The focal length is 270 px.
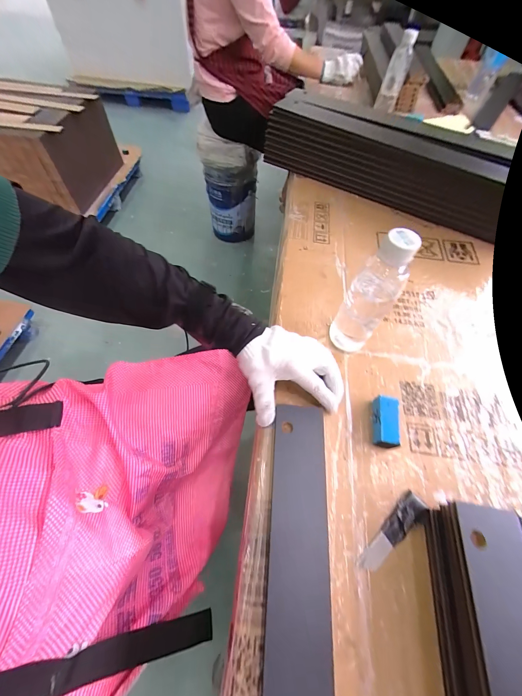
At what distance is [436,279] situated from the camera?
0.48 metres

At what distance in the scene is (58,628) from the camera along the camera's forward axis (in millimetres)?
248

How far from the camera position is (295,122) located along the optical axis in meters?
0.53

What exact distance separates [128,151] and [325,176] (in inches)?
60.21

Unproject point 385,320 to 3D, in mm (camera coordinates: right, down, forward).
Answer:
(204, -45, 434)

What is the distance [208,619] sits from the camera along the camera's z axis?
0.37 meters

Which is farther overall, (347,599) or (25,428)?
(25,428)

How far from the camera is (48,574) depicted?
0.808ft

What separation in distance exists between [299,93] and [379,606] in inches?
33.56

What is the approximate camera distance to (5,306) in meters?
1.09

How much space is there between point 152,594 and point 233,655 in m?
0.20

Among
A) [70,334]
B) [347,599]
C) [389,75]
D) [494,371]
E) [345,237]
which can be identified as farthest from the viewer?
[70,334]

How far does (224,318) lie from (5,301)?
4.158ft

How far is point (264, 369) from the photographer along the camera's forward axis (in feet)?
1.08

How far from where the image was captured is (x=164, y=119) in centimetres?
174.0

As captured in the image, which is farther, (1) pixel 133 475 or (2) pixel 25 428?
(1) pixel 133 475

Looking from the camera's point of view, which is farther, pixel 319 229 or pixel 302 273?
pixel 319 229

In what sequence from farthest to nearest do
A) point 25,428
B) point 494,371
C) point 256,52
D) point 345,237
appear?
point 256,52
point 345,237
point 494,371
point 25,428

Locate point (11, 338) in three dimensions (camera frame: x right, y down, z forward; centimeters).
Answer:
(-103.0, -4.0, 109.8)

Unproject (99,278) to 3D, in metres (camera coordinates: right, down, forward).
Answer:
(-0.167, -0.072, 0.275)

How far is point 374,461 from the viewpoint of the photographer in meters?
0.33

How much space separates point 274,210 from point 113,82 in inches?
59.63

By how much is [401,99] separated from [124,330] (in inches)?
51.59
